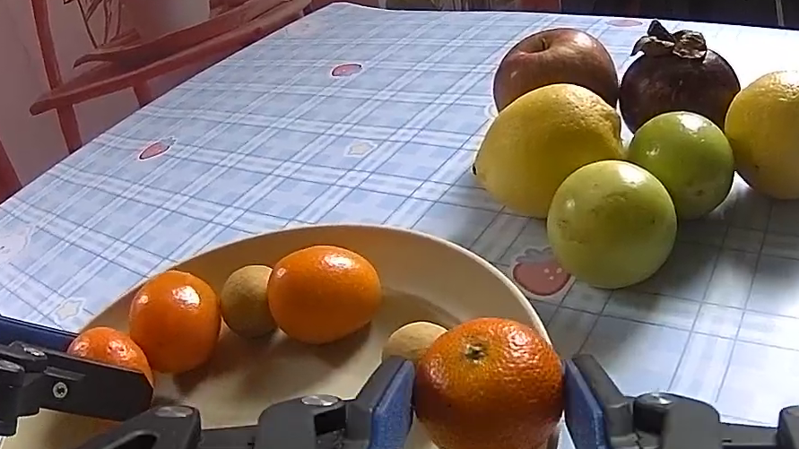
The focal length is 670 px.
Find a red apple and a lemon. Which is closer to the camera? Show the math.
Red apple: pixel (551, 56), depth: about 31.5 cm
Lemon: pixel (785, 125), depth: about 25.0 cm
Comparison: 25.0 < 31.5
Answer: lemon
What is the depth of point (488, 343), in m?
0.142
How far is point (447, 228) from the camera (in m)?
0.306
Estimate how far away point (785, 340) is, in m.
0.212
